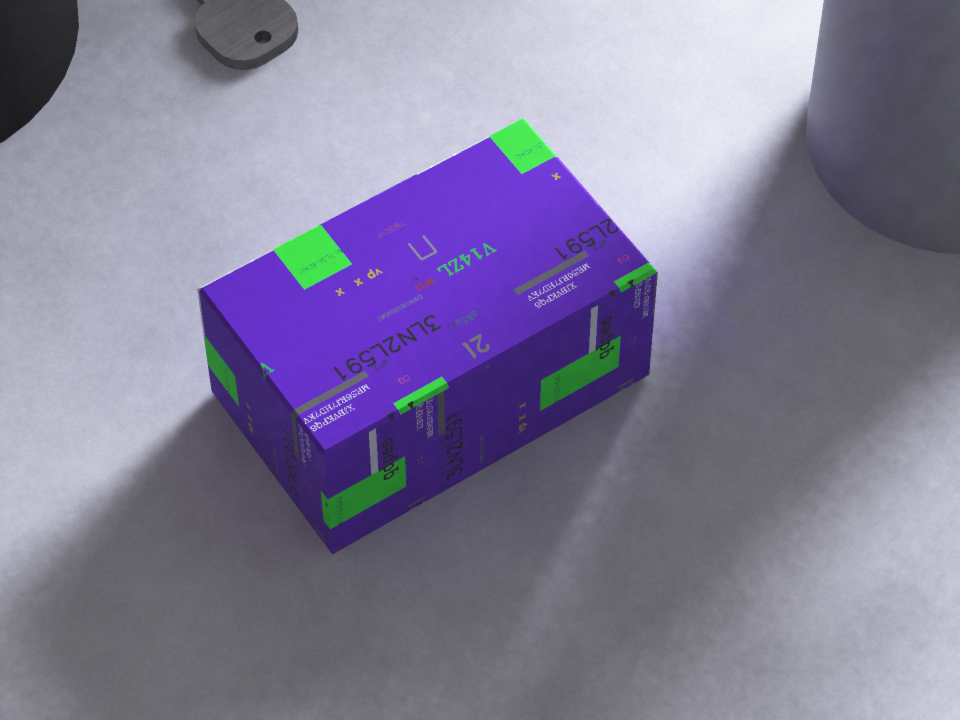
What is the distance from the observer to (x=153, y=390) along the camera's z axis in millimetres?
621

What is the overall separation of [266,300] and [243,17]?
11.3 centimetres

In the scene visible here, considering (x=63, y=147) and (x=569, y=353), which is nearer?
(x=569, y=353)

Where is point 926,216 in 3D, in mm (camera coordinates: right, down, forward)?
(98, -31, 632)

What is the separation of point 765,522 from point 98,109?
18.5 cm

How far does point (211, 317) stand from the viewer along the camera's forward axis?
0.589m

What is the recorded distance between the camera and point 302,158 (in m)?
0.657

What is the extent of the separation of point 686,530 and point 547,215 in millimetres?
72

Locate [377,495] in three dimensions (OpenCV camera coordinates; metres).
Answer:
(-0.021, 0.028, 0.590)

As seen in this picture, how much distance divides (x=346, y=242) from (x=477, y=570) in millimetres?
73

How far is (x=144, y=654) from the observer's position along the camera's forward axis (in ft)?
1.918

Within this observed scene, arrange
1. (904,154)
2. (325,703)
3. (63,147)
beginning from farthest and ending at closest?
(63,147)
(904,154)
(325,703)

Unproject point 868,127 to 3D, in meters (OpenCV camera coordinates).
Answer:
(0.084, -0.050, 0.621)

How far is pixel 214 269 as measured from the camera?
63.9cm

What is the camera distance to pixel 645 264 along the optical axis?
591 mm

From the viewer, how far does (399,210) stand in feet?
1.965

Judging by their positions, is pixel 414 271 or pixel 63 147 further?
pixel 63 147

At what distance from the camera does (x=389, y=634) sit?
0.587 m

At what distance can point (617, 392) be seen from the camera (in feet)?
2.031

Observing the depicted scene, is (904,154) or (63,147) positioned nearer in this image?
(904,154)

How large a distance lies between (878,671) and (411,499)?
0.102 metres

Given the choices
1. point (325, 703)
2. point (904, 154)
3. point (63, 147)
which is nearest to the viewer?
point (325, 703)

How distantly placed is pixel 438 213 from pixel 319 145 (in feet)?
0.227
